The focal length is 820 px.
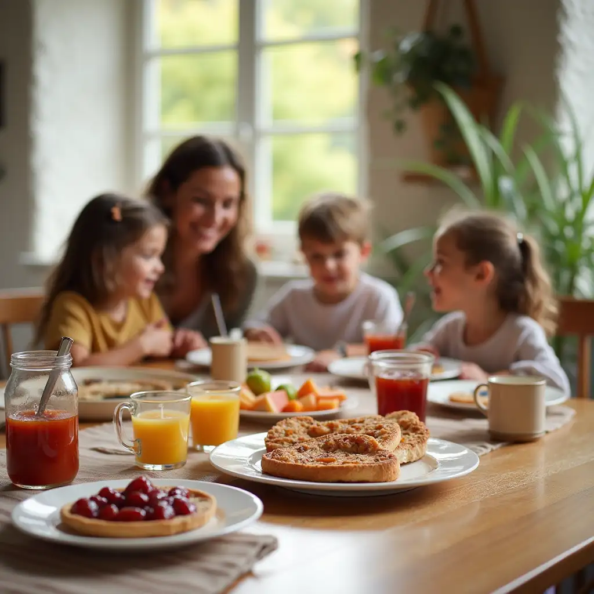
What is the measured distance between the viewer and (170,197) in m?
2.93

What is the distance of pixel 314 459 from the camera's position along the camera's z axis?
111 centimetres

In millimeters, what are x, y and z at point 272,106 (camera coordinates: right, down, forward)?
(-140, -1110, 4789)

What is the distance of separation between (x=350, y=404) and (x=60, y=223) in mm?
3792

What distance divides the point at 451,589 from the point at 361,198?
361cm

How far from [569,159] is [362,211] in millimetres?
932

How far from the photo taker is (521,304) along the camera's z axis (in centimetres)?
227

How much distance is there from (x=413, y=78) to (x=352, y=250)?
3.88ft

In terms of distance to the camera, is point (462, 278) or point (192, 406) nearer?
point (192, 406)

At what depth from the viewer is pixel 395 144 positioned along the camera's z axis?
3.98 m

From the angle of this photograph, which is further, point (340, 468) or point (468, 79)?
point (468, 79)

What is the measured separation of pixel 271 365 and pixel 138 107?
3493 millimetres

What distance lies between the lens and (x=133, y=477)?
1.19 metres

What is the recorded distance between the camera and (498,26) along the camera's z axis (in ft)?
12.1

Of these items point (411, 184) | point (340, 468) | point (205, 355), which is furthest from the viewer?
point (411, 184)

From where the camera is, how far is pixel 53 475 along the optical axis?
113 centimetres

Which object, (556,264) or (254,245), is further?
(254,245)

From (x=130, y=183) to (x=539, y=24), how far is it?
2.73 m

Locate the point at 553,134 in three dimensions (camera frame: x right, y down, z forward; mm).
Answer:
(980, -620, 3146)

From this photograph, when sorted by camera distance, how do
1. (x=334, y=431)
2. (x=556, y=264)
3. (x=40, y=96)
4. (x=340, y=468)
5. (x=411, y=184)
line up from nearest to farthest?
1. (x=340, y=468)
2. (x=334, y=431)
3. (x=556, y=264)
4. (x=411, y=184)
5. (x=40, y=96)

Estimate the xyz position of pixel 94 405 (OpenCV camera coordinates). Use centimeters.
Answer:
(-38, 21, 155)

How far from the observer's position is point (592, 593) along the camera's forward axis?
2334 millimetres

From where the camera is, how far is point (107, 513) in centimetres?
88
